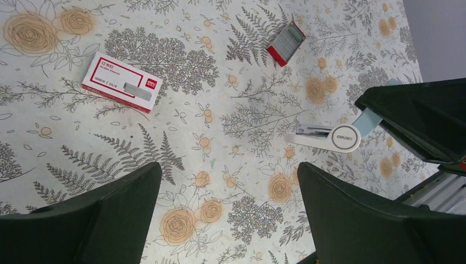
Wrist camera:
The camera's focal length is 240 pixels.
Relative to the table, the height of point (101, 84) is 1.5 centimetres.
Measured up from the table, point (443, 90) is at 19.2 centimetres.
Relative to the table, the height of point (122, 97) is 1.5 centimetres.
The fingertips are 13.6 centimetres off the table.
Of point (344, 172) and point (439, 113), point (439, 113) is higher.
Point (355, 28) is 0.0 centimetres above the table.
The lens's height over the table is 27.0 centimetres.
